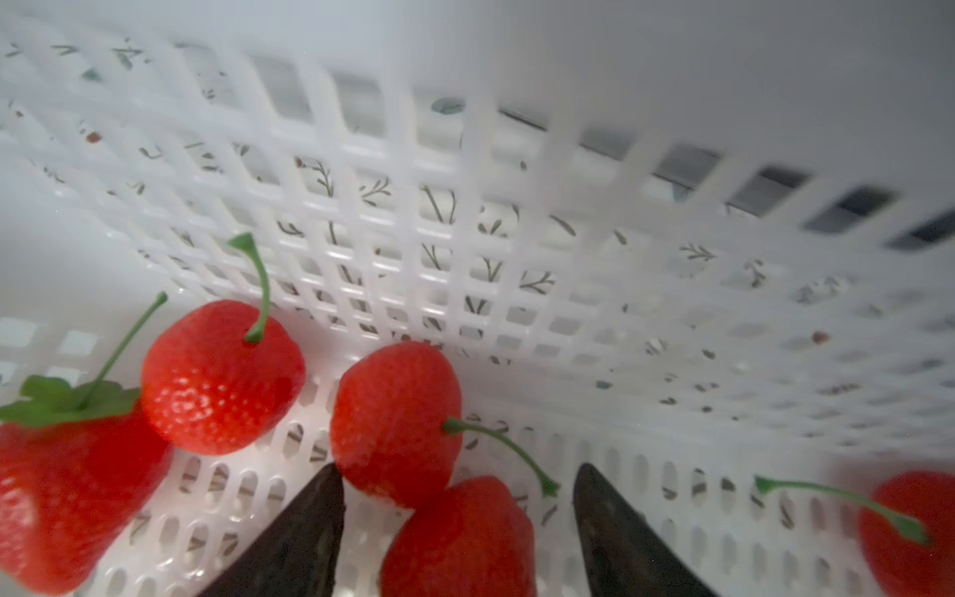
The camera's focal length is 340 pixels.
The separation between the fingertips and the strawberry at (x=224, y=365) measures 7.0 centimetres.
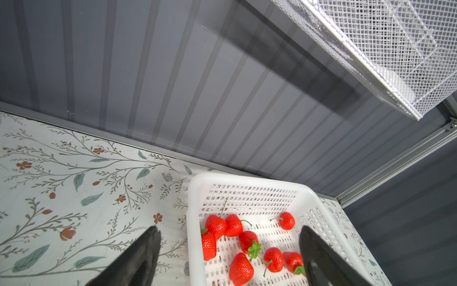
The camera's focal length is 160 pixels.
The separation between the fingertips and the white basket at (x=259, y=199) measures 28.0 centimetres.
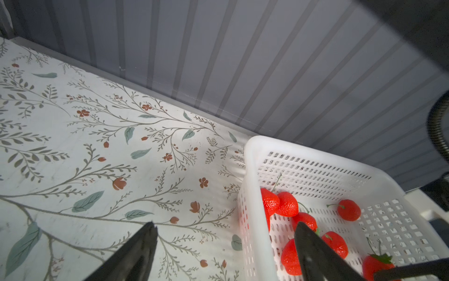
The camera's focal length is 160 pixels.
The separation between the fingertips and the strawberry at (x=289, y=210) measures 19.8 centimetres.
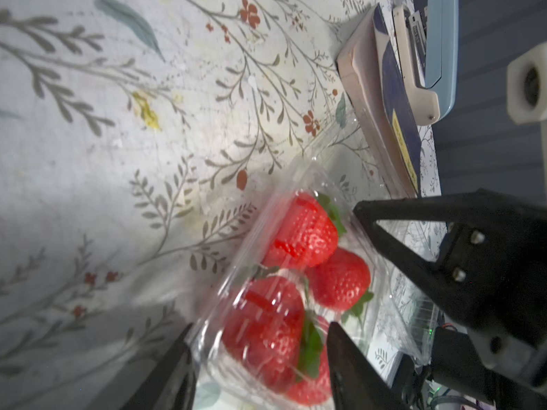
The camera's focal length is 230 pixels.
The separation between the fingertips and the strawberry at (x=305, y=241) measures 4.4 centimetres.
